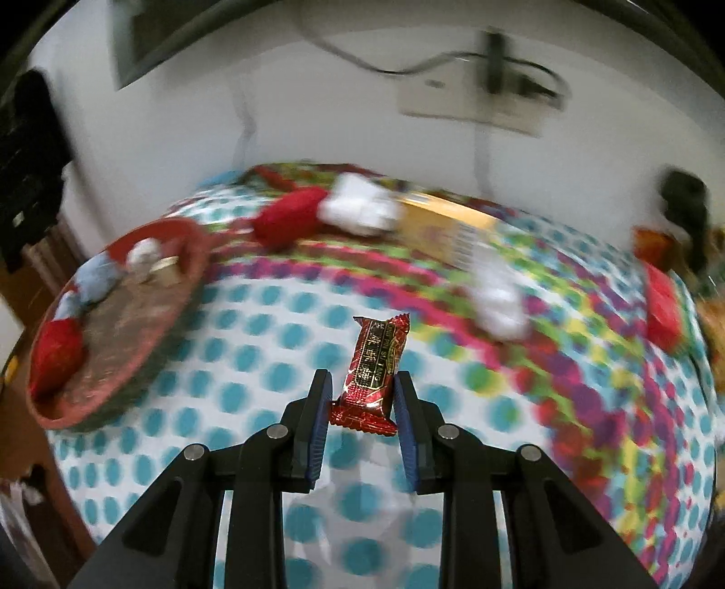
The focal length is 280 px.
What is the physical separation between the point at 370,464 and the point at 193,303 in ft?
0.646

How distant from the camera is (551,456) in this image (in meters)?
0.126

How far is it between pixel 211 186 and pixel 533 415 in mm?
533

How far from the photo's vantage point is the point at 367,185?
278mm

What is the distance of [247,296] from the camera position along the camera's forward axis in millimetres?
243

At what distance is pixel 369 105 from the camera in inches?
11.40

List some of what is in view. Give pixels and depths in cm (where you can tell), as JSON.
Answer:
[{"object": "red packet", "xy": [662, 313]}, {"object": "red snack bar", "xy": [374, 363], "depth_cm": 11.6}, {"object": "crumpled plastic bag", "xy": [499, 304], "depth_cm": 17.8}, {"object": "dotted tablecloth", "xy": [254, 363], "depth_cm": 19.3}]

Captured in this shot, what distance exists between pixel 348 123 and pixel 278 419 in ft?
1.174

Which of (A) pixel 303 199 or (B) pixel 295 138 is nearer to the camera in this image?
(A) pixel 303 199

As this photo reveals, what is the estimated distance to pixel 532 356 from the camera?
178mm

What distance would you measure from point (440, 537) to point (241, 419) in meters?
0.142

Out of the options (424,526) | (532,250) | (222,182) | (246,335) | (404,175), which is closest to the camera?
(424,526)

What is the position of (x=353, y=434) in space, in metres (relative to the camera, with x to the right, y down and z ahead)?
(-0.005, 0.076, 0.154)

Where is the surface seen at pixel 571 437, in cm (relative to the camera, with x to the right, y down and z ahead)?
(13.8, 8.6, 13.0)

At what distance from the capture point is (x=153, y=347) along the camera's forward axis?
162 mm

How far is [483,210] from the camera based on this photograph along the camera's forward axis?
0.312m

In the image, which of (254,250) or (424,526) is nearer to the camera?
(424,526)

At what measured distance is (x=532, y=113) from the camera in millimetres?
215
